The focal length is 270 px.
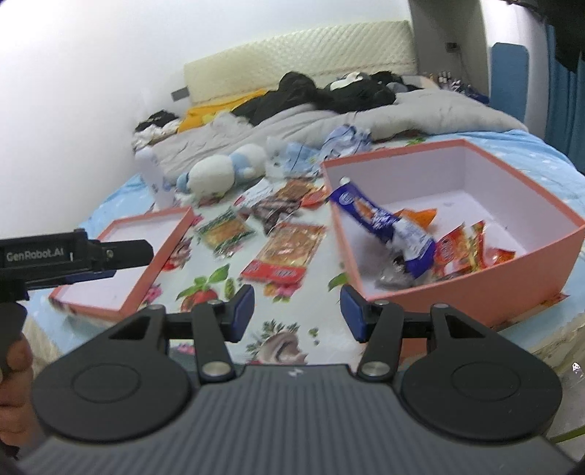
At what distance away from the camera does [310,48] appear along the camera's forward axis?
1740 mm

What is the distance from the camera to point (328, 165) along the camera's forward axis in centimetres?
49.5

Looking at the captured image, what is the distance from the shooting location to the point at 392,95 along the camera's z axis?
0.97m

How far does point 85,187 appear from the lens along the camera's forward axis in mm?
1360

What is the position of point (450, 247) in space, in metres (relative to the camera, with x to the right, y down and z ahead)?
(0.209, 0.029, 0.327)

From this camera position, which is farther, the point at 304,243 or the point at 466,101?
the point at 466,101

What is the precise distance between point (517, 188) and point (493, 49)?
5.692 feet

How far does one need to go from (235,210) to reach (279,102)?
66.2 centimetres

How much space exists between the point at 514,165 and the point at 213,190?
0.83 meters

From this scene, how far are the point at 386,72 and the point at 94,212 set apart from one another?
73.35 inches

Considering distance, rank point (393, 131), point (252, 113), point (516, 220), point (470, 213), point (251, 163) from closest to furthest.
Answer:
point (516, 220) < point (470, 213) < point (251, 163) < point (393, 131) < point (252, 113)

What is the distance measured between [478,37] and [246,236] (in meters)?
2.10

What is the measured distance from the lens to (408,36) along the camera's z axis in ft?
5.28

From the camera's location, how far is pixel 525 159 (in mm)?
567

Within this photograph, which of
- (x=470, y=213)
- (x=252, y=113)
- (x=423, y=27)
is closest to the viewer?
(x=470, y=213)

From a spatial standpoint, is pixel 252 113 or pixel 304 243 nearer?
pixel 304 243

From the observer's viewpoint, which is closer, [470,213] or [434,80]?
[470,213]

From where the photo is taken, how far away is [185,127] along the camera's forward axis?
1783mm

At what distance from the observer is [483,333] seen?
6.4 centimetres

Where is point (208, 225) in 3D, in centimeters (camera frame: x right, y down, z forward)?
(-20.5, -0.3, 60.9)

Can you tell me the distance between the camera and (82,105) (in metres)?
1.28

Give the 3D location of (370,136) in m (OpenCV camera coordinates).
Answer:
(0.212, -0.264, 0.739)

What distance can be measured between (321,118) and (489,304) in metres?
0.83
